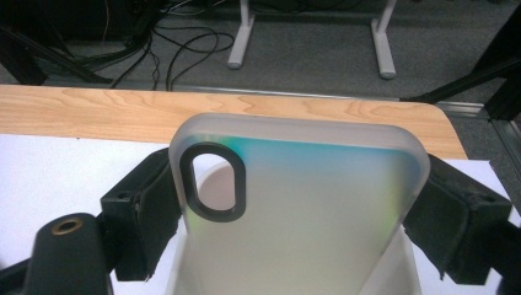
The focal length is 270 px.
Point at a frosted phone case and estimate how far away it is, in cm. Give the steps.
Location: (332, 175)
Endpoints: (181, 204), (411, 204)
Apparent size = 411 - 181 = 230 px
Physical size ~ 6.5 cm
Depth = focal length * physical size / apparent size = 270 * 6.5 / 230 = 7.6 cm
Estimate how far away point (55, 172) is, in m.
0.25
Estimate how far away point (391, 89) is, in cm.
126.6
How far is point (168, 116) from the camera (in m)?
0.32
